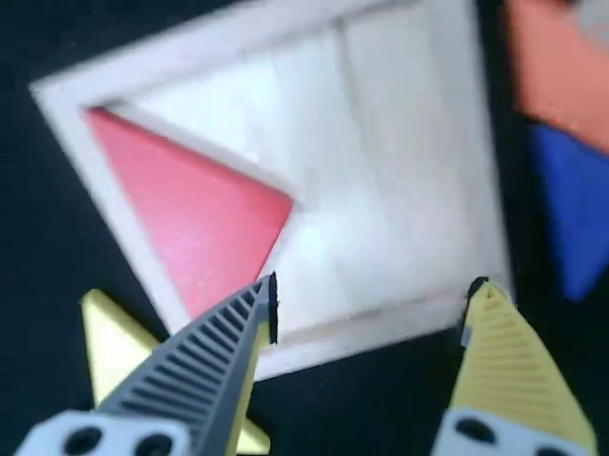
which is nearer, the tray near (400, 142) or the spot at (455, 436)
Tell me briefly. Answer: The closer one is the spot at (455, 436).
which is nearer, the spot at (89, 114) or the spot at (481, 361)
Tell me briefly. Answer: The closer one is the spot at (481, 361).
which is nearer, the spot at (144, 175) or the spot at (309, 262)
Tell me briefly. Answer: The closer one is the spot at (144, 175).
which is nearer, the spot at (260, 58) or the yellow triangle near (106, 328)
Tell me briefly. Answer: The closer one is the spot at (260, 58).
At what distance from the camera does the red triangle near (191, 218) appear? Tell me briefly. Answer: Somewhere near 13.9cm.
